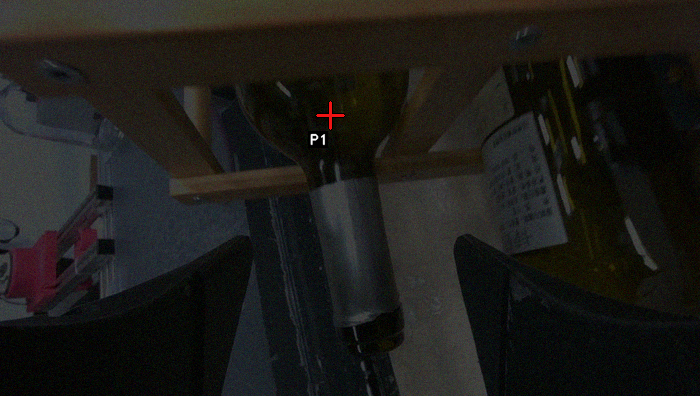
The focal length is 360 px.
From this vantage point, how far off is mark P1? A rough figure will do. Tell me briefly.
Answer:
Looks like 13 centimeters.
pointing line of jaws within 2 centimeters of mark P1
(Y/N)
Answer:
N
